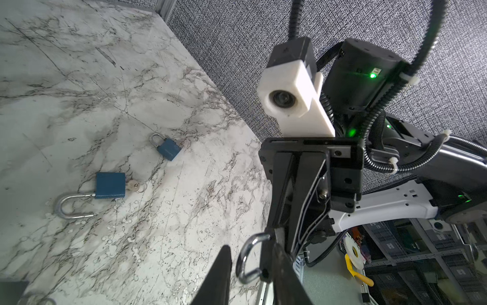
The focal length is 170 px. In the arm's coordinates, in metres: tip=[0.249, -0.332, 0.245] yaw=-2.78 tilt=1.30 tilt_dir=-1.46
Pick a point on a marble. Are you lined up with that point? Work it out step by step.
Marble: pixel (104, 80)
Where the gripper would land if lowered straight down: (247, 255)
Offset right in the picture ~ -0.174 m
Offset up in the picture ~ 0.306 m
Picture right, in the arm's axes = (cos(yaw), sin(yaw)) = (cos(-2.78), sin(-2.78)) = (-0.935, -0.354)
Picture up, in the arm's axes = (-sin(yaw), cos(yaw)) = (0.354, -0.935)
Move = offset right * picture right + offset up * picture up = -0.174 * (-0.935, -0.354) + 0.306 * (0.354, -0.935) = (0.271, -0.225) m
Target = tip + move = (0.249, -0.332) + (0.271, -0.225) = (0.520, -0.557) m
Length of the move = sqrt(0.271**2 + (-0.225)**2) = 0.352 m
Lined up (within 0.02 m)? 0.352 >= 0.02, so no
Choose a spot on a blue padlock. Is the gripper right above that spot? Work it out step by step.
Blue padlock: pixel (168, 148)
Where the gripper would land if lowered straight down: (247, 255)
Offset right in the picture ~ -0.023 m
Offset up in the picture ~ 0.222 m
Picture right, in the arm's axes = (cos(yaw), sin(yaw)) = (cos(-2.78), sin(-2.78)) = (-0.935, -0.354)
Picture up, in the arm's axes = (-sin(yaw), cos(yaw)) = (0.354, -0.935)
Move = offset right * picture right + offset up * picture up = -0.023 * (-0.935, -0.354) + 0.222 * (0.354, -0.935) = (0.100, -0.199) m
Target = tip + move = (0.249, -0.332) + (0.100, -0.199) = (0.349, -0.531) m
Length of the move = sqrt(0.100**2 + (-0.199)**2) = 0.223 m
Lined up (within 0.02 m)? 0.223 >= 0.02, so no
